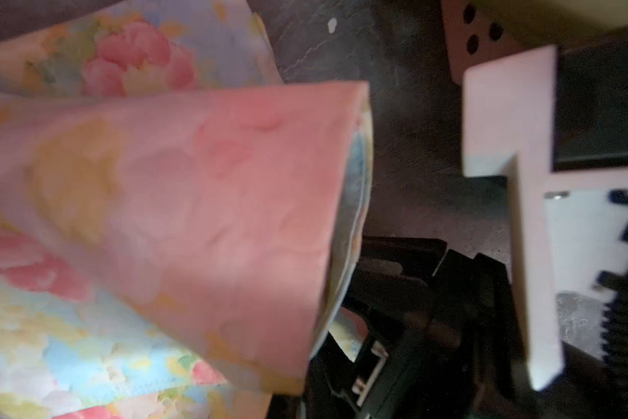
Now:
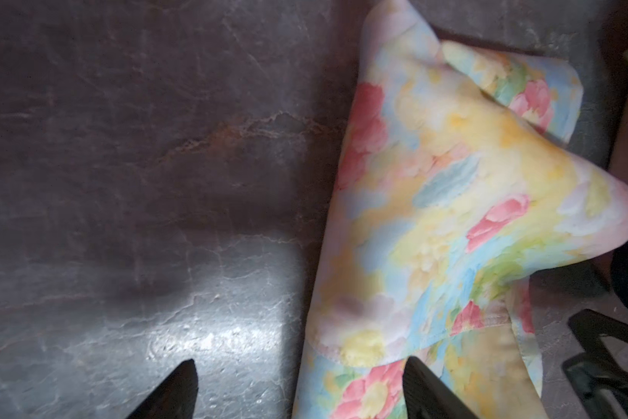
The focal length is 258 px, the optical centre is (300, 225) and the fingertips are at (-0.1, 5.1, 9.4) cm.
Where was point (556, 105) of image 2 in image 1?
[187, 39]
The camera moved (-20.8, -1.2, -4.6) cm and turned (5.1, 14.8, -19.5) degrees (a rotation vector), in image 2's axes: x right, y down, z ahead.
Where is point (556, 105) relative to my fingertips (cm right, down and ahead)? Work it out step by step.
Match in image 1: (187, 39)
Lens distortion: small
Without the rotation = (187, 39) rotated by (-5.1, -14.8, 19.5) degrees = (183, 13)
Shift in x = 183 − 556 = -373 px
Pixels from centre = 183 − 300 = -117 px
Depth = (focal length × move right − pixels from centre × move ahead) / shift = (258 × (-20.8) − (-117) × (-4.6)) / (-373) = (-5366.4 − 538.2) / (-373) = -5904.6 / (-373) = 15.8 cm
Right of the camera ≈ 15.8 cm
Down from the camera ≈ -6.9 cm
Offset = (right, down, depth) − fingertips = (15.8, -6.9, 15.8) − (-0.1, 5.1, 9.4) = (15.9, -12.0, 6.4) cm
Is that point where the fingertips would close? no
